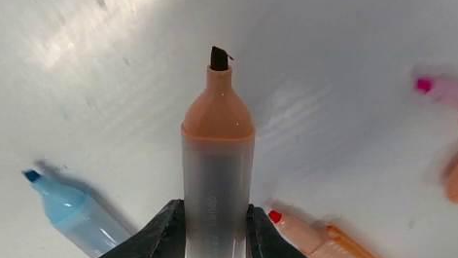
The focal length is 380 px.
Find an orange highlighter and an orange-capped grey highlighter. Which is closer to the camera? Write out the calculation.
Orange highlighter: pixel (330, 248), depth ~ 19.1 cm
Orange-capped grey highlighter: pixel (217, 127), depth ~ 11.9 cm
Depths: 11.9 < 19.1
Closer: orange-capped grey highlighter
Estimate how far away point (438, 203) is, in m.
0.192
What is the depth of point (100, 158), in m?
0.173
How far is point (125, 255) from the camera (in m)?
0.091
